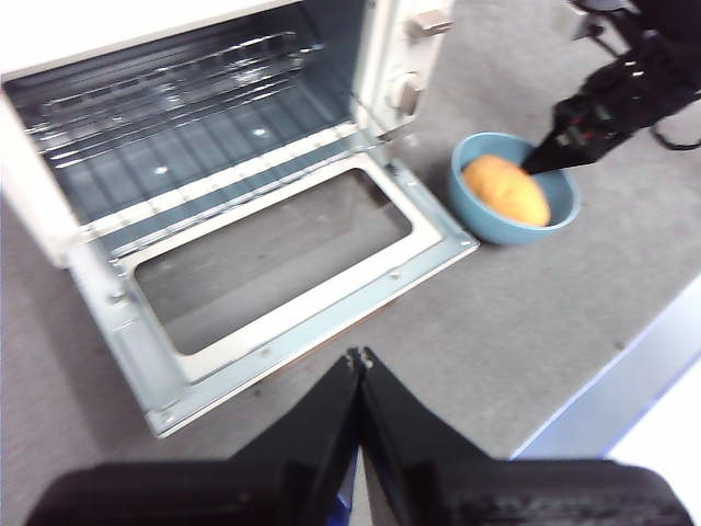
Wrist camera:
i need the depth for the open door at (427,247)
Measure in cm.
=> 42.7 cm
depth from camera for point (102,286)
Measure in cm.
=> 36.5 cm
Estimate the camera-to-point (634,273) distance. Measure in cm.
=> 49.6 cm
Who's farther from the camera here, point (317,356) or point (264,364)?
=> point (317,356)
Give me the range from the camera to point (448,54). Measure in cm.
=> 63.7 cm
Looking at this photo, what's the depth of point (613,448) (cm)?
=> 40.2 cm
